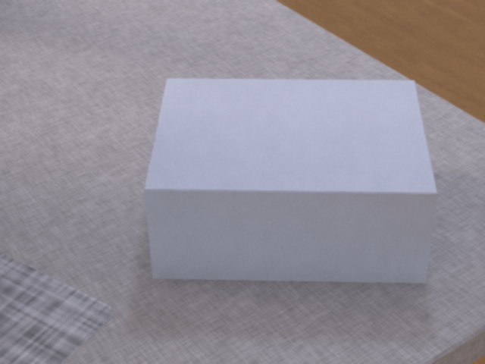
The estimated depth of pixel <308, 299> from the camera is 0.618 metres.
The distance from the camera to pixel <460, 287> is 0.625 metres.
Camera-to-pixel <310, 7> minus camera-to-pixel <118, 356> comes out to 2.264 metres.
